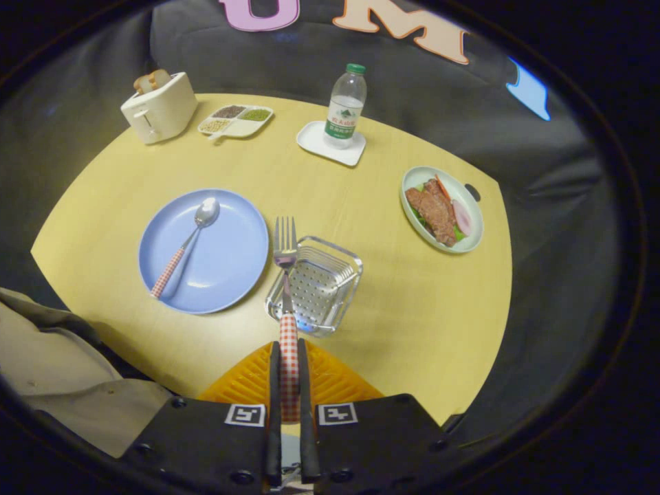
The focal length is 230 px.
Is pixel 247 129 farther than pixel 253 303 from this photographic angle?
Yes

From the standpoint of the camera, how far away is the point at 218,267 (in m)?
0.30

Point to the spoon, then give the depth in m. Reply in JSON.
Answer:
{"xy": [207, 213], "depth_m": 0.320}

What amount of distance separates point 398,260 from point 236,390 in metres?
0.32

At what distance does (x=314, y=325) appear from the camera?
0.946ft

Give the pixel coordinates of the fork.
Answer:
(285, 276)

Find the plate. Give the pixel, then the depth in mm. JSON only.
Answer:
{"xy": [232, 276], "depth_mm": 298}

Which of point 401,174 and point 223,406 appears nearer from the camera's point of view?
point 223,406

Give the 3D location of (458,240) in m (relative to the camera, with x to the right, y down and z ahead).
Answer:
(0.247, -0.018, 0.377)

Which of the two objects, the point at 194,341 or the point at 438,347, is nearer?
the point at 194,341

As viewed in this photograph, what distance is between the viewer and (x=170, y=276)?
250 mm

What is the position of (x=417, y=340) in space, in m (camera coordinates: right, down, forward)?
(0.145, 0.164, 0.309)

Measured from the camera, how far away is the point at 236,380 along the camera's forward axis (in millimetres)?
86

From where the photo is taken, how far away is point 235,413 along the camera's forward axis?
0.06 m

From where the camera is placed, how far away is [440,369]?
294 millimetres

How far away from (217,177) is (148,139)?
27.1cm

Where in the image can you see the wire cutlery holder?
(328, 289)

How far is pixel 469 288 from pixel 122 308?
0.62 meters

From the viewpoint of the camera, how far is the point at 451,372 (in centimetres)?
29.3

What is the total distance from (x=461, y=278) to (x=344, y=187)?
0.29 metres

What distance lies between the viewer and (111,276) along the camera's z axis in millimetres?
257
